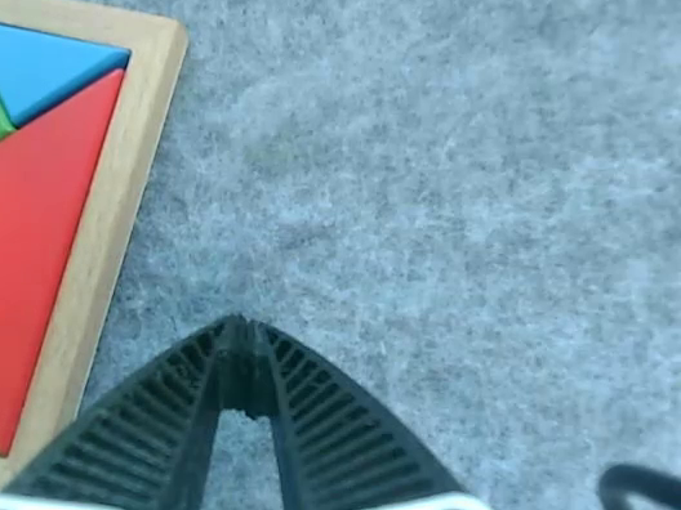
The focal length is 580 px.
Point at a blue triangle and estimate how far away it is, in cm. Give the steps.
Position in the image: (38, 68)
Opposite edges: (30, 120), (47, 34)
Apparent span = sqrt((47 - 30)^2 + (120 - 34)^2) = 88 px
True span ≈ 2.2 cm
Distance from the camera = focal length * true span / apparent span = 580 * 2.2 / 88 = 14.5 cm
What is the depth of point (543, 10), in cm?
13.7
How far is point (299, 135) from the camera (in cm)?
14.1
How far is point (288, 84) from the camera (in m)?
0.144
